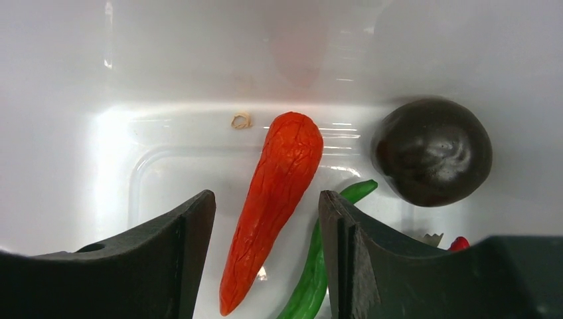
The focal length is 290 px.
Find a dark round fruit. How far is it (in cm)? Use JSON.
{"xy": [431, 151], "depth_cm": 14.7}
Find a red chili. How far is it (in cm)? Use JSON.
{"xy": [292, 151], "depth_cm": 15.4}
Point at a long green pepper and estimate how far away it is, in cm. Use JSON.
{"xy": [356, 192], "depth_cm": 18.8}
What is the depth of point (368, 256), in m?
0.070
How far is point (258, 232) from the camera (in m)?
0.160
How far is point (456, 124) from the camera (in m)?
0.144
